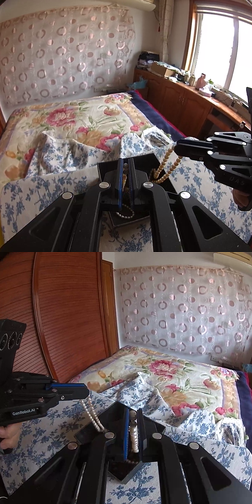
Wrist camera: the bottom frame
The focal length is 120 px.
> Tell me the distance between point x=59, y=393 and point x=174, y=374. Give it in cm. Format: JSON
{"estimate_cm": 94.6}
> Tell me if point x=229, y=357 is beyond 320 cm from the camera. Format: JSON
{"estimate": false}
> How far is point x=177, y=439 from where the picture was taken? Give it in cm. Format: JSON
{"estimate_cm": 21.9}
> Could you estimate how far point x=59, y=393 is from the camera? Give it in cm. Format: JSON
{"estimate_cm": 12.7}
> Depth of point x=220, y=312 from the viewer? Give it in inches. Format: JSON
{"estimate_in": 43.1}
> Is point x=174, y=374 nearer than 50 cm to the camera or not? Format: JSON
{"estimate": false}
